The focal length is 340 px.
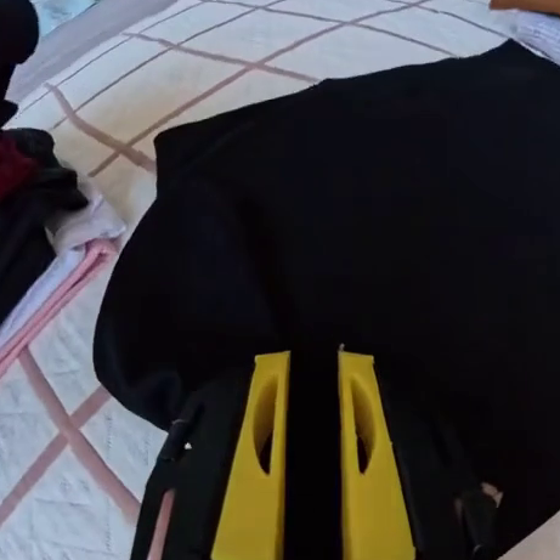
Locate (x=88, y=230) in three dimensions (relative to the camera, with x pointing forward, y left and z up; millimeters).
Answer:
(236, 142, 43)

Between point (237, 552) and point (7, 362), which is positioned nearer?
point (237, 552)

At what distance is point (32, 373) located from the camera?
209 mm

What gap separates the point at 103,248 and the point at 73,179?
2.23 inches

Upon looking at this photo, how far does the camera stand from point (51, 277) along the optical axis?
220mm

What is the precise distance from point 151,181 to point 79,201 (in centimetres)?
6.6

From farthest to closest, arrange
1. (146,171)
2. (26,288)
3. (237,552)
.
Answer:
(146,171) → (26,288) → (237,552)

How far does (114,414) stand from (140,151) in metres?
0.248

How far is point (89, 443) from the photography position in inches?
6.82

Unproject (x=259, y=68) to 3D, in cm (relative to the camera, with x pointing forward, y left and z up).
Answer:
(37.2, 2.7, 25.2)

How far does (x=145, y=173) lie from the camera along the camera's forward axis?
294mm

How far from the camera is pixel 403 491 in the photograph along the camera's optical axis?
0.065m

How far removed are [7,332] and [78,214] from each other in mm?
103

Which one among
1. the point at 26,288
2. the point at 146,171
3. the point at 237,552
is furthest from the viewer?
the point at 146,171

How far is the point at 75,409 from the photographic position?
7.36 inches

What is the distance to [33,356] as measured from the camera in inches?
8.55

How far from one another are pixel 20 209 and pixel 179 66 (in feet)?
1.115

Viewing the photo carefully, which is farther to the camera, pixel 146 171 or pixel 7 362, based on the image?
pixel 146 171

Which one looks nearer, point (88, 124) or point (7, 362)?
point (7, 362)

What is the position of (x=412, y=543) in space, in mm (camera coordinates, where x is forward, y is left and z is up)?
(52, -27, -53)

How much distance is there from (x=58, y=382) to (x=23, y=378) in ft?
0.137

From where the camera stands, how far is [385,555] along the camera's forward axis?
50 millimetres

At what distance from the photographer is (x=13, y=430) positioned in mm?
187
